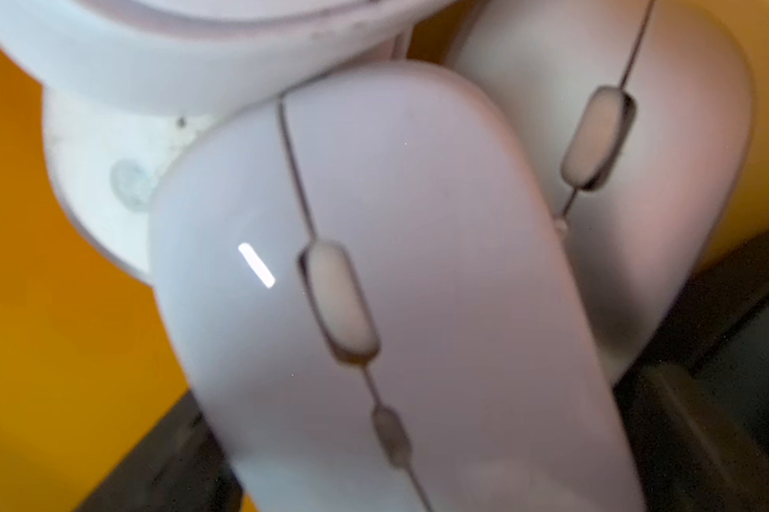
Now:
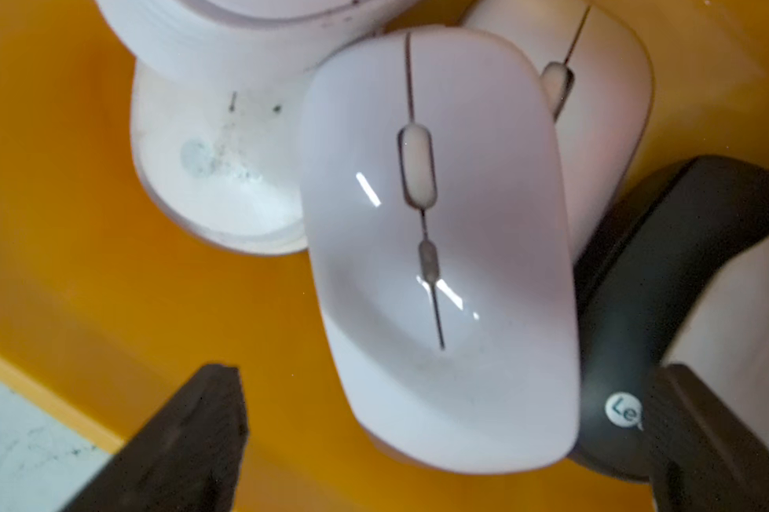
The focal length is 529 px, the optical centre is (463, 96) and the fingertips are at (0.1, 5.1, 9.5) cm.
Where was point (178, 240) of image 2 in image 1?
[114, 280]
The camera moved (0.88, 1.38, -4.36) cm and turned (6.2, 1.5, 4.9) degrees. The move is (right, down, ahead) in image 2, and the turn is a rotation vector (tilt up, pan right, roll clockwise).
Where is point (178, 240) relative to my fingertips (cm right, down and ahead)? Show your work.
In image 1: (114, 280)
Lens distortion: small
Without the rotation = (114, 280) rotated by (-6.2, -1.5, -4.9) degrees = (97, 383)
Disparity in y = 383 - 240 = 143 px
Pixels from centre = 383 - 96 = 287 px
Depth = (focal length * move down - pixels from centre * move ahead) / disparity = (529 * 1.38 - 287 * (-4.36)) / 143 = (730.02 - (-1251.32)) / 143 = 1981.34 / 143 = 13.9 cm
Right of the camera ≈ -7.5 cm
Down from the camera ≈ 3.5 cm
Offset = (right, down, depth) - fingertips = (-7.5, 3.5, 13.9) - (0.1, 5.1, 9.5) = (-7.6, -1.6, 4.4) cm
Between the fingers? no
